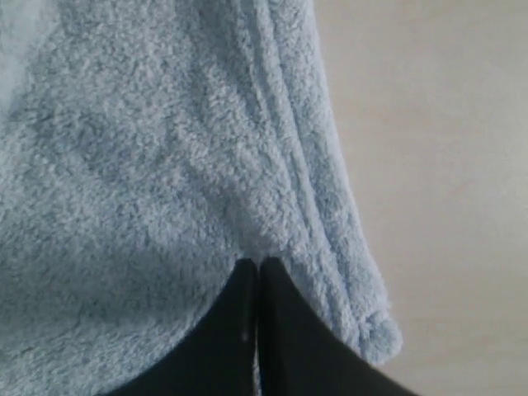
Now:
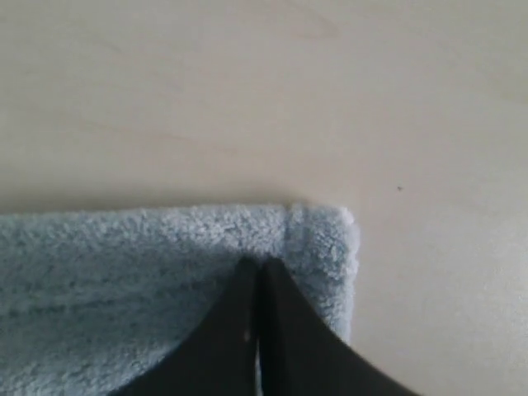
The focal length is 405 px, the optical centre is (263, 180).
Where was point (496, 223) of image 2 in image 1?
out of view
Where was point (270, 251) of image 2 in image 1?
moved
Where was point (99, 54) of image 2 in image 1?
out of view
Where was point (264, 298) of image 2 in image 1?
on the gripper
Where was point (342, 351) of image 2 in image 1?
on the gripper
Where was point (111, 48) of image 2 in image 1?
out of view
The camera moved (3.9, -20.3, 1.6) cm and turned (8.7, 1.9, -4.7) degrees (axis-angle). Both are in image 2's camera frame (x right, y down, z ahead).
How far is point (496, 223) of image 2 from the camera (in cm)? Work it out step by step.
In image 1: out of view, so can't triangulate
Estimated depth ~ 14.2 cm
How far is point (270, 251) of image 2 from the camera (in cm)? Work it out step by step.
In image 1: it moved, so can't triangulate
Estimated depth ~ 11.6 cm
